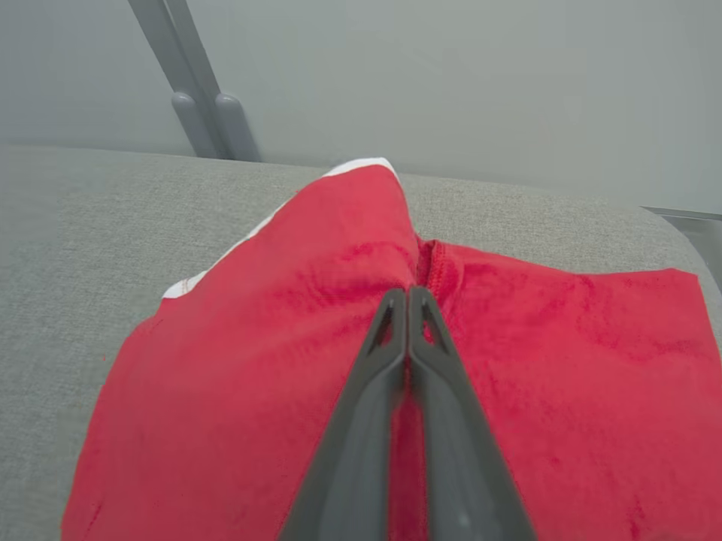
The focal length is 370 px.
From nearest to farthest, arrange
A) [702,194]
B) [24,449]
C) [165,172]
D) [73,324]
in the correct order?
[24,449] → [73,324] → [165,172] → [702,194]

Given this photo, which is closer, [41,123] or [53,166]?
[53,166]

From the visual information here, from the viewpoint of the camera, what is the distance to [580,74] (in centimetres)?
47.2

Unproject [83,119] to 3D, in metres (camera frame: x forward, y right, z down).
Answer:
(0.662, -0.474, -0.260)

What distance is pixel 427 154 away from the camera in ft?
2.058

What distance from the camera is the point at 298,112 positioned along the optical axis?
0.595m

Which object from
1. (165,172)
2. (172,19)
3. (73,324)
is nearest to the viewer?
(73,324)

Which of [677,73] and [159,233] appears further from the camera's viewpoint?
[677,73]

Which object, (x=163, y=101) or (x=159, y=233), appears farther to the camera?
(x=163, y=101)

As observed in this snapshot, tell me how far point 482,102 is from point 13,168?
0.542 meters

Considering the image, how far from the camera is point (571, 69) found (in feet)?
1.539

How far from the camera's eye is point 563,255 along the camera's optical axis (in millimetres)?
274

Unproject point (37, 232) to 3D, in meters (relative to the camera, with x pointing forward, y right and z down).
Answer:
(0.284, -0.236, -0.028)

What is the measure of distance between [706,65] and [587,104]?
0.483 feet

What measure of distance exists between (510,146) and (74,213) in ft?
1.872

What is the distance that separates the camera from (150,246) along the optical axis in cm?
27.6

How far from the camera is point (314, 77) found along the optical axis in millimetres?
540

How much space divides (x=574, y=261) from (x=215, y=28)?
0.529 m

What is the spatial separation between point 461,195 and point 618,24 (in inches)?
13.44

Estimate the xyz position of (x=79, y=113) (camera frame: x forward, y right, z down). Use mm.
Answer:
(655, -478, -267)

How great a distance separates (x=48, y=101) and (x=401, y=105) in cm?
58.9

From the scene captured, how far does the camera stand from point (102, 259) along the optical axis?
0.269 metres

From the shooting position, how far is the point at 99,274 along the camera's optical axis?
0.858 feet
